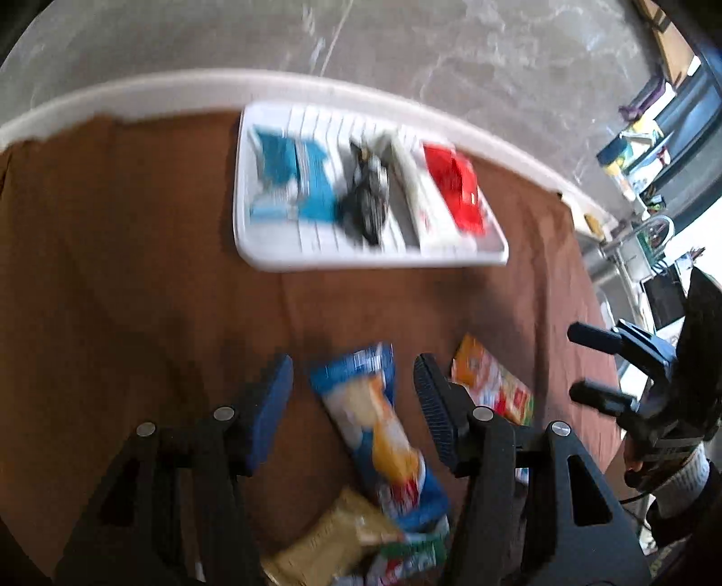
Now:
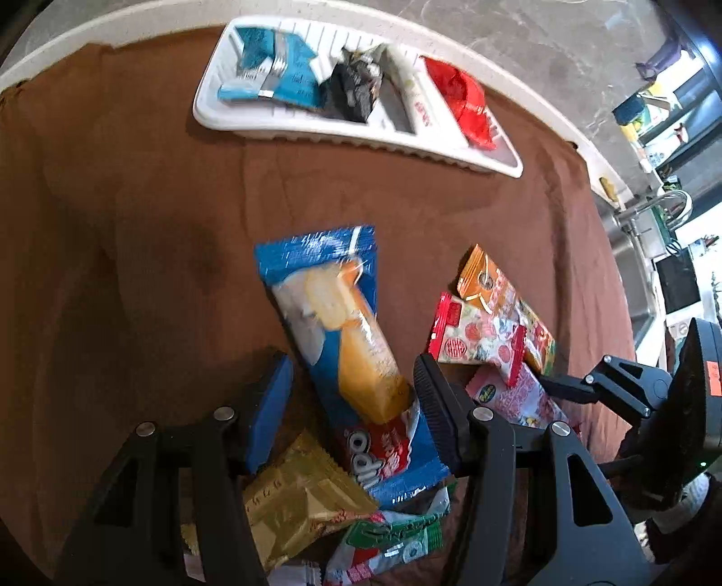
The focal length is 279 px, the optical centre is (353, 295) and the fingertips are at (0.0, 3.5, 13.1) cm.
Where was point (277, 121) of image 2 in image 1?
[307, 259]
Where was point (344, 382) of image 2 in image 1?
[377, 460]
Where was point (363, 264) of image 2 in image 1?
[386, 376]
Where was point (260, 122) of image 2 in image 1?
[293, 262]
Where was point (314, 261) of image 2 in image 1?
[351, 376]
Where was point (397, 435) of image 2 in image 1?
[411, 488]
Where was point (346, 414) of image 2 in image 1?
[377, 480]
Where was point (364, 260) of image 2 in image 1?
[386, 373]
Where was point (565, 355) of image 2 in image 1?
[543, 407]
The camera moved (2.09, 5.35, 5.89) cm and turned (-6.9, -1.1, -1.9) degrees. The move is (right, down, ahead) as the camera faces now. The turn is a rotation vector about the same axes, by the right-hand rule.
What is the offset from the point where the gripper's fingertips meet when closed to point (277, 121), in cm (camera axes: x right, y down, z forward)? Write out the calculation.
Match in image 1: (307, 259)
Lens distortion: too large to triangulate
Depth by eye ≈ 14.7 cm
Right of the camera ≈ -4.8 cm
Down from the camera ≈ -11.0 cm
From the fingertips = (right, down, depth) - fingertips = (-4.8, -11.0, 14.7) - (0.0, 3.5, 13.1) = (-4.8, -14.5, 1.6) cm
Between the fingers? no
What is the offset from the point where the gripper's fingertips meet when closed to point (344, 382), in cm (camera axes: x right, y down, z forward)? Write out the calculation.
Match in image 1: (377, 460)
Lens distortion: too large to triangulate
Depth by eye ≈ 12.0 cm
Right of the camera ≈ -0.4 cm
Down from the camera ≈ 3.9 cm
From the fingertips = (right, down, depth) - fingertips = (-0.4, 3.9, 12.0) - (0.0, 3.5, 13.1) = (-0.4, 0.4, -1.1) cm
Between the fingers? yes
